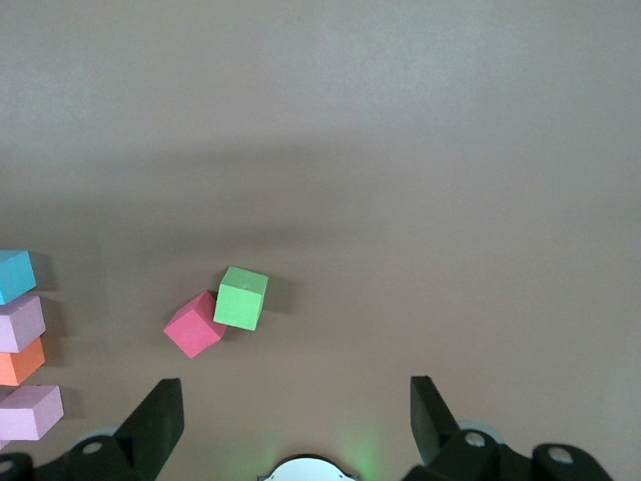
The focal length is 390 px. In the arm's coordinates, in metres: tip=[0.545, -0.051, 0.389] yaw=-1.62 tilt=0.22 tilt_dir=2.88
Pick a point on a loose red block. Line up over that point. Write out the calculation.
Loose red block: at (194, 324)
Where the gripper would land: (325, 193)
Offset right in the picture ≈ -0.183 m
Offset up in the picture ≈ -0.172 m
Picture right, in the arm's axes = (cos(yaw), sin(yaw)) = (cos(-1.62), sin(-1.62)) = (-0.049, -0.999)
Picture up, in the arm's axes = (-sin(yaw), cos(yaw)) = (0.999, -0.049)
Move = offset right · picture right + offset up · picture up = -0.183 · (-0.049, -0.999) + (-0.172) · (0.999, -0.049) = (-0.163, 0.191) m
Target = tip + move = (0.545, -0.051) + (-0.163, 0.191) = (0.382, 0.140) m
Length of the move = √((-0.163)² + 0.191²) = 0.251 m
Lined up before the move (within 0.02 m)? 0.251 ≥ 0.02, so no
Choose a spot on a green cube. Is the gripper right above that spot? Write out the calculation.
Green cube: at (240, 298)
Where the gripper would land: (325, 193)
Offset right in the picture ≈ -0.115 m
Offset up in the picture ≈ -0.132 m
Picture right, in the arm's axes = (cos(yaw), sin(yaw)) = (cos(-1.62), sin(-1.62)) = (-0.049, -0.999)
Picture up, in the arm's axes = (-sin(yaw), cos(yaw)) = (0.999, -0.049)
Move = offset right · picture right + offset up · picture up = -0.115 · (-0.049, -0.999) + (-0.132) · (0.999, -0.049) = (-0.126, 0.121) m
Target = tip + move = (0.545, -0.051) + (-0.126, 0.121) = (0.419, 0.070) m
Length of the move = √((-0.126)² + 0.121²) = 0.175 m
Lined up (within 0.02 m)? 0.175 ≥ 0.02, so no
